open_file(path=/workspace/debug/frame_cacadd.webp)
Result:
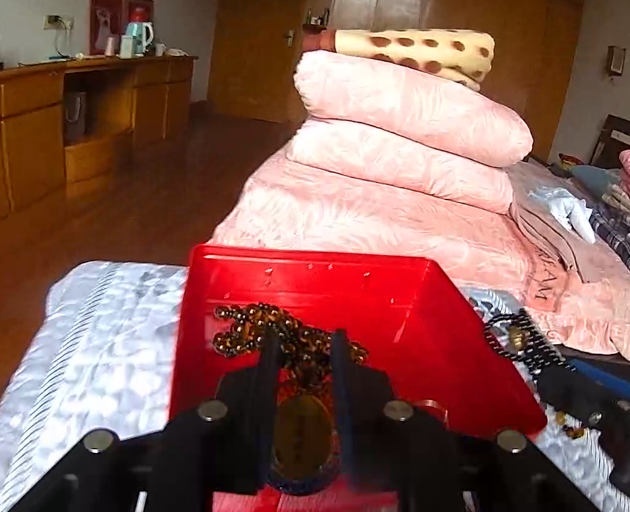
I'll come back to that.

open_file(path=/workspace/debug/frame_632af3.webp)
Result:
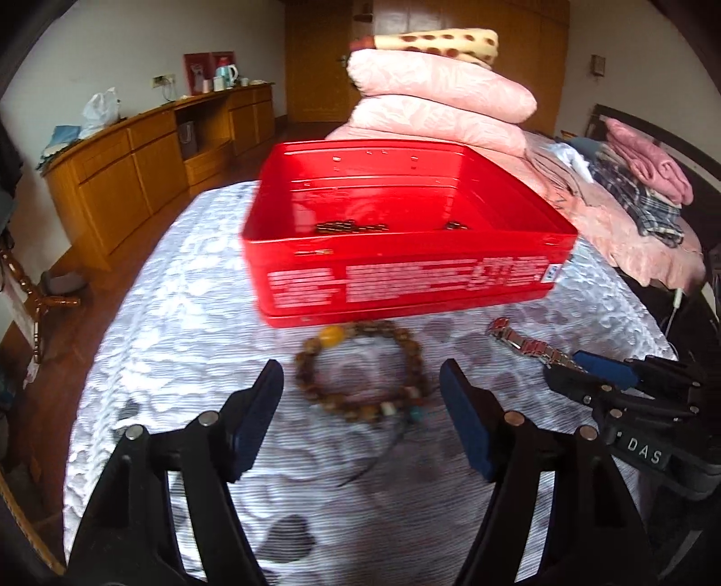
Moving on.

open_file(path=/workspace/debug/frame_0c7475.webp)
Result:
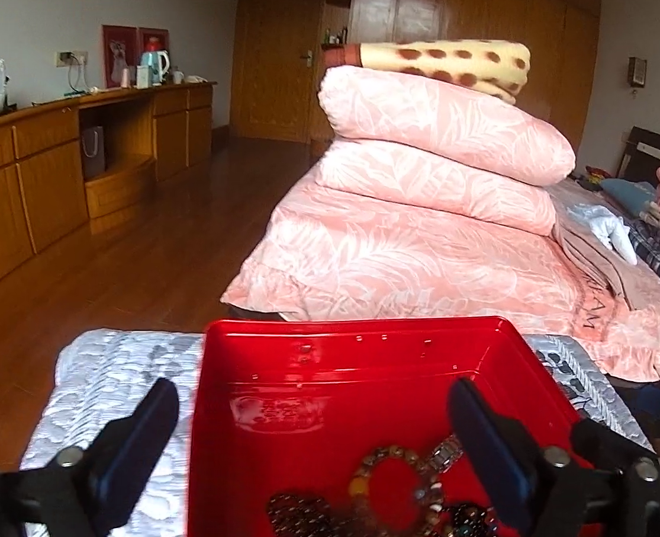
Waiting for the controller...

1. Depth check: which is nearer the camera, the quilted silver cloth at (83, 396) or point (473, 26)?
In this photo, of the quilted silver cloth at (83, 396) and point (473, 26), the one closer to the camera is the quilted silver cloth at (83, 396).
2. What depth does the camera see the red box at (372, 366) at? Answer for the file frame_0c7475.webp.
The distance from the camera to the red box at (372, 366) is 28.9cm.
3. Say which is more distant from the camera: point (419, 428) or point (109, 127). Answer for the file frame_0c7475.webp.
Comparing point (419, 428) with point (109, 127), the object at greater depth is point (109, 127).
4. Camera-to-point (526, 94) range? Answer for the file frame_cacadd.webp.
The camera is separated from point (526, 94) by 280.2cm.
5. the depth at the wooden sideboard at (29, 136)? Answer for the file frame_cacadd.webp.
Measured from the camera, the wooden sideboard at (29, 136) is 116.8cm away.
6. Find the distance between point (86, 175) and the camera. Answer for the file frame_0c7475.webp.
From the lens, point (86, 175) is about 141.5cm away.
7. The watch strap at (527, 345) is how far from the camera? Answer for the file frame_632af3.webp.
From where the picture was taken, the watch strap at (527, 345) is about 16.4cm away.
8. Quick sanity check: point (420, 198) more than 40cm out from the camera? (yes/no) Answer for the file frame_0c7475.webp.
Yes.
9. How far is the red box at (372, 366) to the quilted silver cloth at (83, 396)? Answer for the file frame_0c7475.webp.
Taking depth into account, the red box at (372, 366) and the quilted silver cloth at (83, 396) are 24.1cm apart.
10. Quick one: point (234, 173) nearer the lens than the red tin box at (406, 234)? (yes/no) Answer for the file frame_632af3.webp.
No.
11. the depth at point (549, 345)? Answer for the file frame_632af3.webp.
The camera sees point (549, 345) at a depth of 17.1cm.
